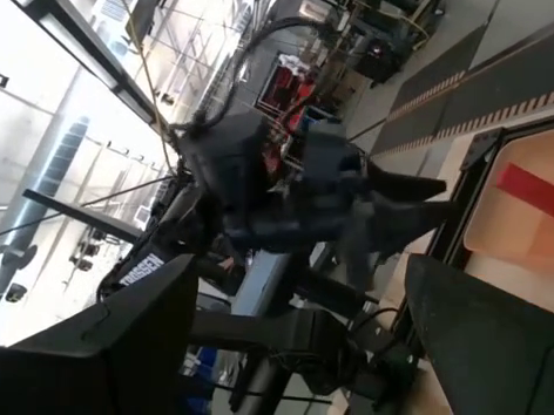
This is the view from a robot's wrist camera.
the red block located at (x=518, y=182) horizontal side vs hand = right
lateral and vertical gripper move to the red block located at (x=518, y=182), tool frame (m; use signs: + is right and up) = 0.23, -0.05
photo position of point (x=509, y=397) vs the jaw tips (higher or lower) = lower
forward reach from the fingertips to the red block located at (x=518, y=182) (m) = 0.25
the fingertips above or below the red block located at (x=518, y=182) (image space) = below
